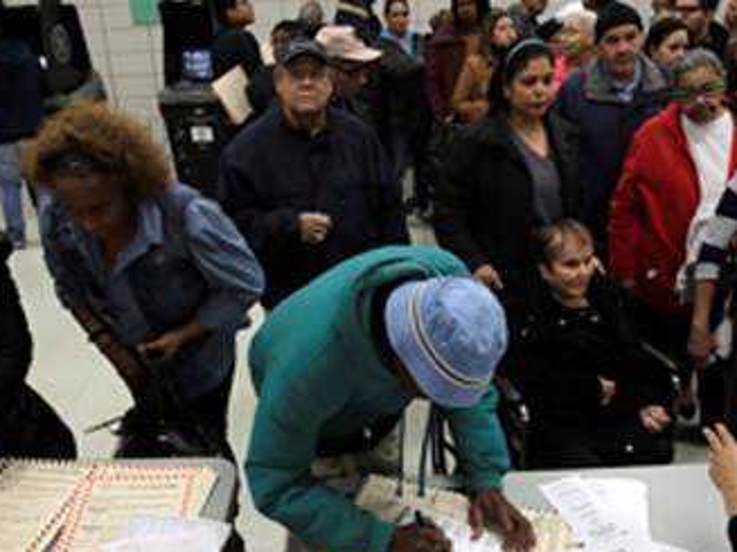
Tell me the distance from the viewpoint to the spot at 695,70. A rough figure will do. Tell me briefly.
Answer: Depth: 264 cm.
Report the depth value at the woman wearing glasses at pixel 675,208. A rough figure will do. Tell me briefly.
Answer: Around 273 cm.
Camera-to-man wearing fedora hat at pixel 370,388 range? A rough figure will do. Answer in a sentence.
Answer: It's about 156 cm away.
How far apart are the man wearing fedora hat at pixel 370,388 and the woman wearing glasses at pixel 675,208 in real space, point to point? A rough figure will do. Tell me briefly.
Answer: About 157 cm.
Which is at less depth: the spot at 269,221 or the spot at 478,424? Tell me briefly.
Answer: the spot at 478,424
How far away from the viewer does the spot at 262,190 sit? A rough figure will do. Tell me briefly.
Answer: Maybe 260 cm.
